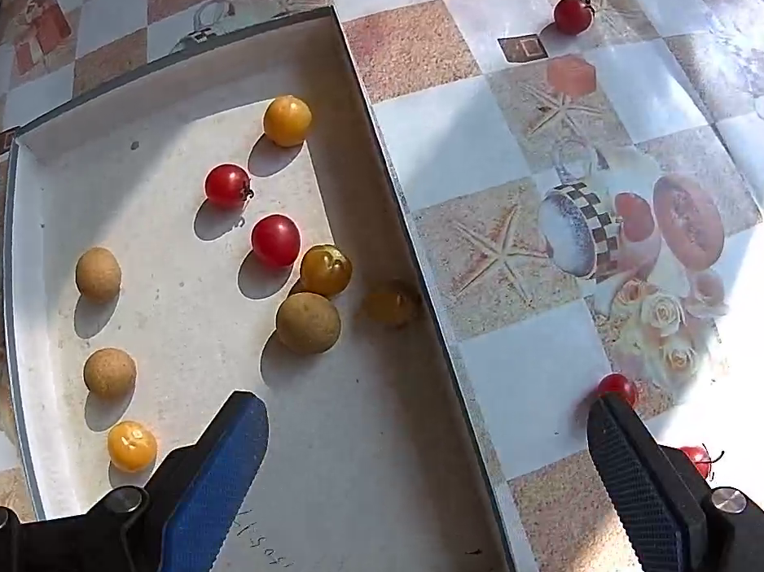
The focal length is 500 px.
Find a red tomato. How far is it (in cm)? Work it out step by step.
Pixel: (275, 238)
Edge pixels: (272, 214), (279, 268)
Span in pixels = √((279 − 272)² + (268 − 214)²) = 54 px
Actual span ≈ 2.4 cm
Depth = focal length × actual span ÷ span in pixels = 500 × 2.4 ÷ 54 = 22.2 cm
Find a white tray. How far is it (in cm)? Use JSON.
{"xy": [366, 532], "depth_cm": 19.7}
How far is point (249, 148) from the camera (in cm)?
24.9
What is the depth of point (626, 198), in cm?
24.5
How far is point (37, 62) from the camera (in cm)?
27.4
